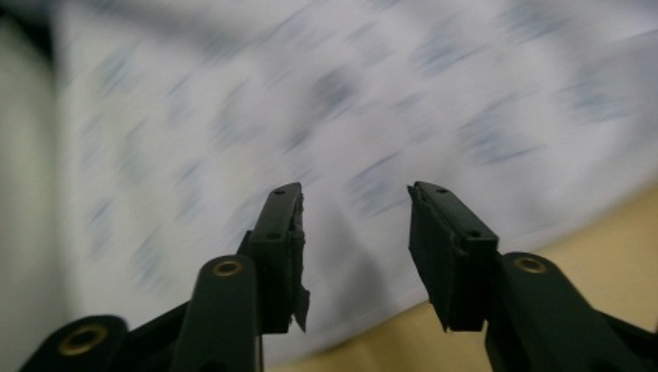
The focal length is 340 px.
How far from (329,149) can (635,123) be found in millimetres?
159

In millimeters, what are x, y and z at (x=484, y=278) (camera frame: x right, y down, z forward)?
(34, 20, 74)

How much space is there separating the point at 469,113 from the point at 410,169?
0.046 meters

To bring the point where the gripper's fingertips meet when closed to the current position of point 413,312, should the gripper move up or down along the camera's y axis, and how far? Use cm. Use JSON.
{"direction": "down", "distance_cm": 5.2}

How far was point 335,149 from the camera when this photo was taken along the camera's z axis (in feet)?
0.588

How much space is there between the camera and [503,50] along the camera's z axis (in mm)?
194

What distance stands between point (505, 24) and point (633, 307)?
0.162m

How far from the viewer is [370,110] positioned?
0.183 meters

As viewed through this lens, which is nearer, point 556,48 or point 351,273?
point 351,273

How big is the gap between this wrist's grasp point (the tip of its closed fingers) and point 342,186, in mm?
57

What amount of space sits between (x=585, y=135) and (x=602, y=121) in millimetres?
13

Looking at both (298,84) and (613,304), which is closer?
(613,304)

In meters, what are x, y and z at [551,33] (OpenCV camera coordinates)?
(0.131, -0.090, 0.196)

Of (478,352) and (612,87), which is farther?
(612,87)

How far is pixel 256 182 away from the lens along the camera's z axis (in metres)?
0.177

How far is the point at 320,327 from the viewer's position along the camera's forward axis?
0.502 ft

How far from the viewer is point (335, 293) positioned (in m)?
0.157

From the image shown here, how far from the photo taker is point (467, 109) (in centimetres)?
18.2

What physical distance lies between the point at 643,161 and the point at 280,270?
7.62 inches

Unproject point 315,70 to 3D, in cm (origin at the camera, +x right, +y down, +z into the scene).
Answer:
(-0.7, -6.7, 19.6)

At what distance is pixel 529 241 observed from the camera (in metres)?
0.158

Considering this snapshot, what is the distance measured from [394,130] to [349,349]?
109 millimetres

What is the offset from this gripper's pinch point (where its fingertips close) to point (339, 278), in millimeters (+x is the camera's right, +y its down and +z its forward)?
(-4, 37, 47)

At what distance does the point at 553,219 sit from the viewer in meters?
0.160

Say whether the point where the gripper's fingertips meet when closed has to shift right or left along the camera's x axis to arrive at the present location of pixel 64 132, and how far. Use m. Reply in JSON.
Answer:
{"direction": "left", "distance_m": 0.161}
